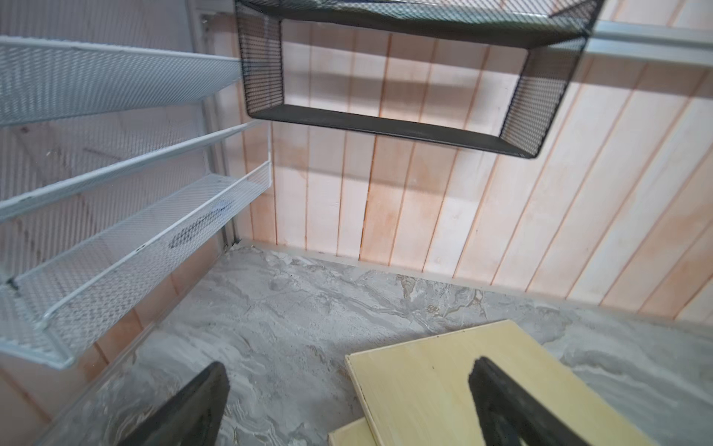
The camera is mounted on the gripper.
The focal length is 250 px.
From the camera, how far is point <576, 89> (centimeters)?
Its depth is about 34.9 centimeters.
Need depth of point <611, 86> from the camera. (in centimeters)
Estimated at 34.2 centimeters.
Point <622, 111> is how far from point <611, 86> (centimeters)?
I'd say 4.0 centimeters.
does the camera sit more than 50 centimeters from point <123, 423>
no
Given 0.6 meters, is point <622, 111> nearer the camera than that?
yes
